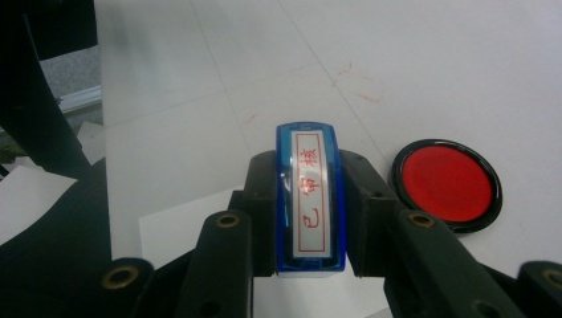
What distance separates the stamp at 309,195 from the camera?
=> 86mm or so.
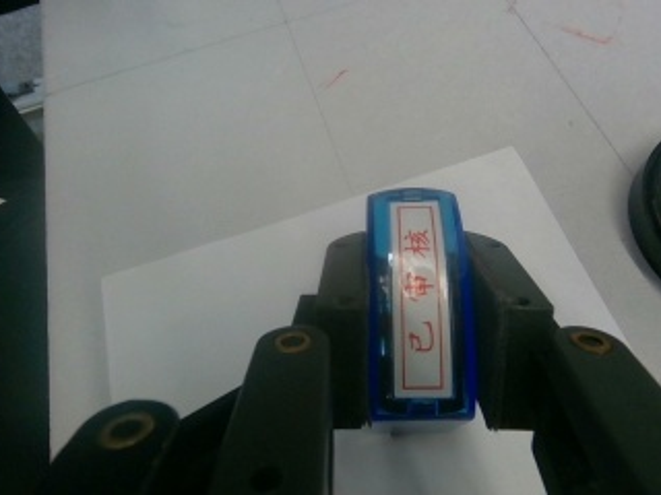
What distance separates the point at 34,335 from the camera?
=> 164mm or so.
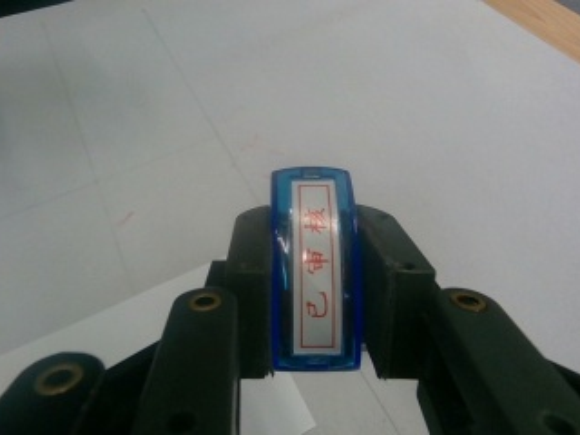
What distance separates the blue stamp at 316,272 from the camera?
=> 88mm or so.
